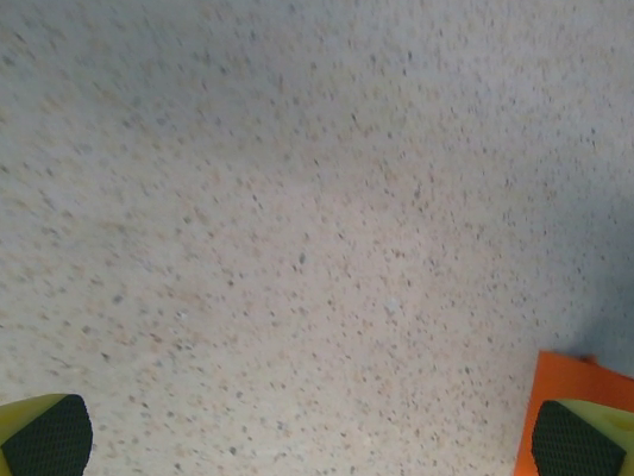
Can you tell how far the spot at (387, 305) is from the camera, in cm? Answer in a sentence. The z-distance from the camera to the spot at (387, 305) is 27.4cm.
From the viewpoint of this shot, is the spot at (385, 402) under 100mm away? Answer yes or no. No.
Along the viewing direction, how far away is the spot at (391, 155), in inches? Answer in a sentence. The range from the camera to the spot at (391, 155) is 10.9in.
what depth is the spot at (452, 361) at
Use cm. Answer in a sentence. Relative to the camera, the spot at (452, 361) sits at a depth of 29.4cm.
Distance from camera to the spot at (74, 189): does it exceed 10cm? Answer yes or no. Yes.
